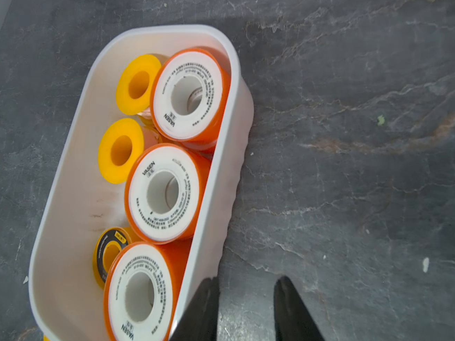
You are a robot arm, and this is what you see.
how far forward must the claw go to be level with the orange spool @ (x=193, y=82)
13.7cm ahead.
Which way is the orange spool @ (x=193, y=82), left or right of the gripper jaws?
Left!
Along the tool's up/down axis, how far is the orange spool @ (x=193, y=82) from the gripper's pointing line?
Nudge it 5.2cm up.
